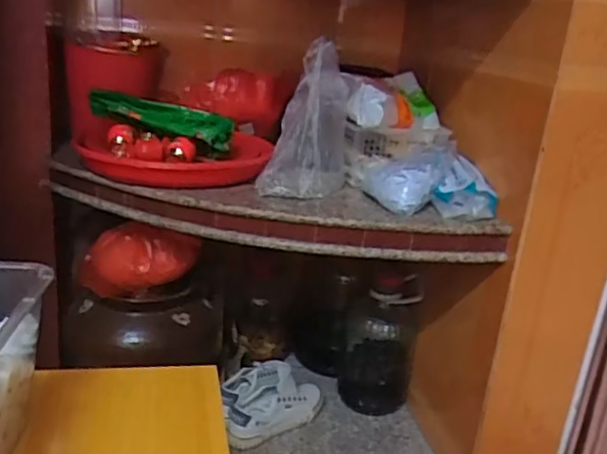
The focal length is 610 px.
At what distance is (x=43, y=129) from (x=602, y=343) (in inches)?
41.49

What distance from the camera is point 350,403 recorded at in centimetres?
139.6

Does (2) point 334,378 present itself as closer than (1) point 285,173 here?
No

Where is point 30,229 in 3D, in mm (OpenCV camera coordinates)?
(-536, 5, 1200)

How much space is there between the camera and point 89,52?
118.7 centimetres

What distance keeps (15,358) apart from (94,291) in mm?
667

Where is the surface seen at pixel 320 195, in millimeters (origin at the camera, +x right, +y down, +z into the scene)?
(29, -55, 1047)

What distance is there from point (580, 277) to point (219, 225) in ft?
1.92

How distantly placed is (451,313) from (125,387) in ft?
2.38

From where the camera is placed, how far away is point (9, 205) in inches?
46.16

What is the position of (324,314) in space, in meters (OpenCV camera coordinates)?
(0.053, 0.220, 1.536)

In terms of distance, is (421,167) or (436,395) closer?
(421,167)

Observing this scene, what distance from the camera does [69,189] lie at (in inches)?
44.01

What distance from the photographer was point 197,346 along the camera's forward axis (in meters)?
1.24

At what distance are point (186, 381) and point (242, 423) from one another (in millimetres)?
572

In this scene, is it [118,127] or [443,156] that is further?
[118,127]

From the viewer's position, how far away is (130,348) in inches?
45.45

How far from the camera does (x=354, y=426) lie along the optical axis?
1327 mm

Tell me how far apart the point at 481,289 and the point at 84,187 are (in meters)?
0.73

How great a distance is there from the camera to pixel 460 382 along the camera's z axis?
127.3 centimetres

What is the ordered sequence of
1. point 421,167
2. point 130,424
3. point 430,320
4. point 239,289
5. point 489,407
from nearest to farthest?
point 130,424 → point 421,167 → point 489,407 → point 430,320 → point 239,289

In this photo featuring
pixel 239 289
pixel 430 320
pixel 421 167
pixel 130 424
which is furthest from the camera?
pixel 239 289

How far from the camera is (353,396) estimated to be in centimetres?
137.4
